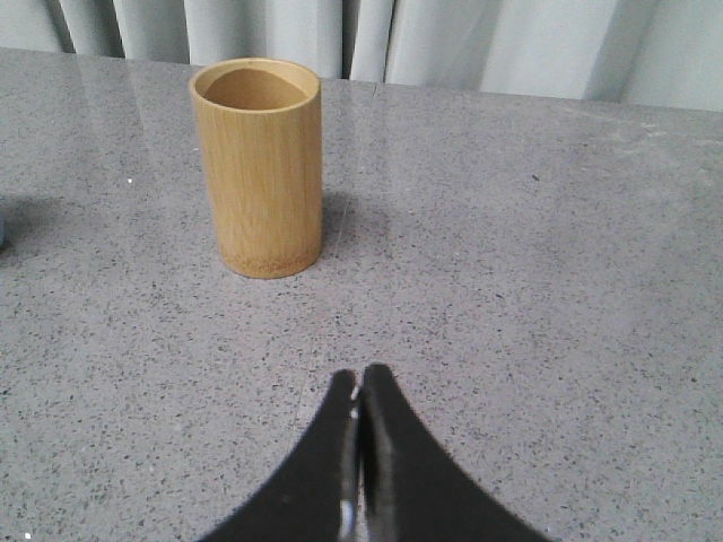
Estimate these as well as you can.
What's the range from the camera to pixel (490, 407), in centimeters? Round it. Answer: Around 32 centimeters.
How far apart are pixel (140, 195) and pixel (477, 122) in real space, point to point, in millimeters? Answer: Around 353 millimeters.
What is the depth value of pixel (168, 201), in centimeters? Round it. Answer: Around 46 centimeters.
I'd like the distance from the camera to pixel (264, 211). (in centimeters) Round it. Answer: Around 35 centimeters.
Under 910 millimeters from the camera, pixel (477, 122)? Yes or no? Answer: Yes.
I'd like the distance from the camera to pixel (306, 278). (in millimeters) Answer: Around 397 millimeters.
